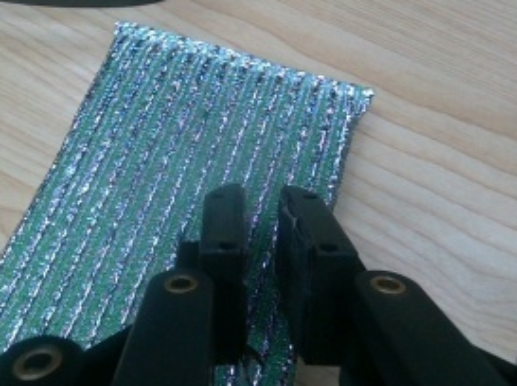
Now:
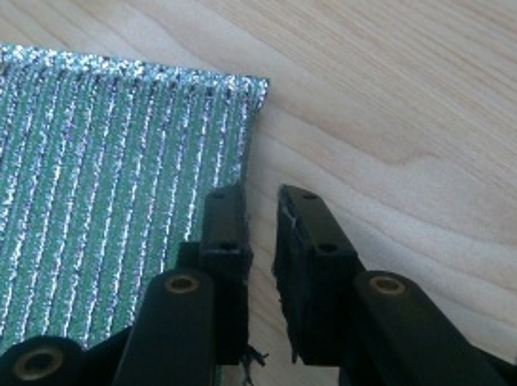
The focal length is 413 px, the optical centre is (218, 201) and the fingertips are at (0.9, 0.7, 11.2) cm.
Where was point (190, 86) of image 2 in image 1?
[297, 81]
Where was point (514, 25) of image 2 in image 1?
out of view
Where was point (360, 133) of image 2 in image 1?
[490, 117]
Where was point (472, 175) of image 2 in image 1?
out of view
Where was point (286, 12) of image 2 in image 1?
[391, 16]
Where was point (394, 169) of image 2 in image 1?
out of view
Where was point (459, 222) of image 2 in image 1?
out of view
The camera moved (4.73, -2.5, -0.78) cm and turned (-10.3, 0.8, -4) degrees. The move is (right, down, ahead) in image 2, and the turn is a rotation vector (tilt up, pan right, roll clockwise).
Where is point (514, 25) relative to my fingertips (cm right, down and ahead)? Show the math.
Match in image 1: out of view, so can't triangulate
Depth: about 16.0 cm
Right of the camera: about 11.6 cm
Down from the camera: about -6.9 cm
Offset = (right, down, depth) - fingertips = (11.6, -6.9, 16.0) - (0.9, 0.7, 11.2) = (10.7, -7.6, 4.8) cm
Between the fingers? no
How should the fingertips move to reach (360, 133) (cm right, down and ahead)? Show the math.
Match in image 1: (490, 117)
Lens distortion: small
Without the rotation = (490, 117) rotated by (10.3, -0.8, 4) degrees = (503, 57)
Parallax in x = 503 - 360 = 143 px
Pixels from centre = 503 - 218 = 285 px
Depth = (focal length * move right - pixels from centre * move ahead) / parallax = (413 * 4.73 - 285 * (-0.78)) / 143 = (1953.49 - (-222.3)) / 143 = 2175.79 / 143 = 15.2 cm
Right of the camera = (x - centre x) * depth / focal length = (360 - 218) * 15.2 / 413 = 5.2 cm
Down from the camera = (y - centre y) * depth / focal length = (133 - 201) * 15.2 / 413 = -2.5 cm
Offset = (right, down, depth) - fingertips = (5.2, -2.5, 15.2) - (0.9, 0.7, 11.2) = (4.3, -3.2, 4.0) cm
Between the fingers? no
